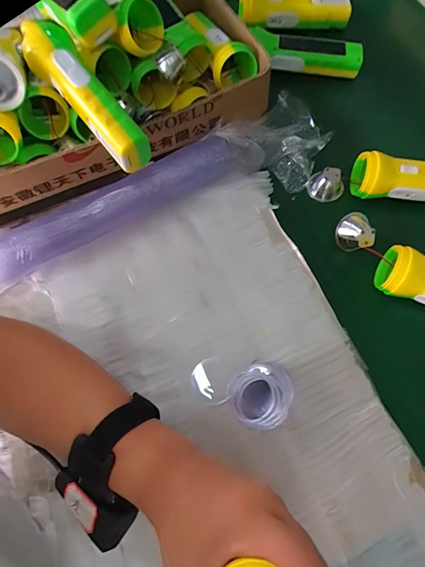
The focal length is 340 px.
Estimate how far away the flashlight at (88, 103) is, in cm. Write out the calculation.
Endpoints: (25, 21), (139, 169)
Physical span ≈ 17.4 cm
Span in the image = √((139 − 25)² + (169 − 21)²) = 187 px
Distance from the camera = focal length × physical span / span in the image = 340 × 17.4 / 187 = 31.6 cm
